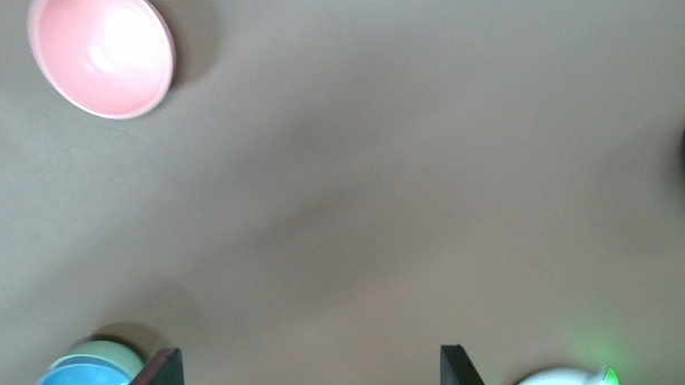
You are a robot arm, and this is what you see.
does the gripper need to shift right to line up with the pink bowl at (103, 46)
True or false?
False.
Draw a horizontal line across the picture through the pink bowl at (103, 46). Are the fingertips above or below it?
Below.
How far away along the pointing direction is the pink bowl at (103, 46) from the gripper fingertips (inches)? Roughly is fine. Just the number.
12
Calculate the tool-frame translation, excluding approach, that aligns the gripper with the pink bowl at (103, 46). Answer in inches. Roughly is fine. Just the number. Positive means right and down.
-9, -7
